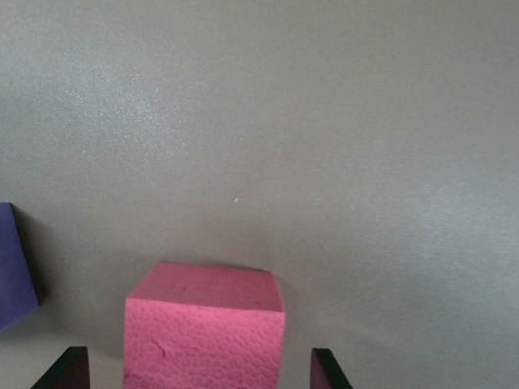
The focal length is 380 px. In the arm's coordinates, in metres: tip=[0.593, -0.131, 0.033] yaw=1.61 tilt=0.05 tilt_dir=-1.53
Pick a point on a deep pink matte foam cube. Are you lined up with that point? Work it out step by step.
Deep pink matte foam cube: at (205, 327)
Spot straight below the gripper: (199, 369)
Gap right in the image ≈ 0.005 m
Gap up in the image ≈ 0.027 m
Image right, in the arm's axes = (cos(yaw), sin(yaw)) = (cos(1.61), sin(1.61)) = (-0.039, 0.999)
Image up, in the arm's axes = (-sin(yaw), cos(yaw)) = (-0.999, -0.039)
Move = gap right · image right + gap up · image up = 0.005 · (-0.039, 0.999) + 0.027 · (-0.999, -0.039) = (-0.027, 0.004) m
Target = tip + move = (0.593, -0.131) + (-0.027, 0.004) = (0.566, -0.127) m
Distance to move = √((-0.027)² + 0.004²) = 0.027 m
Lined up (within 0.02 m)? 0.027 ≥ 0.02, so no
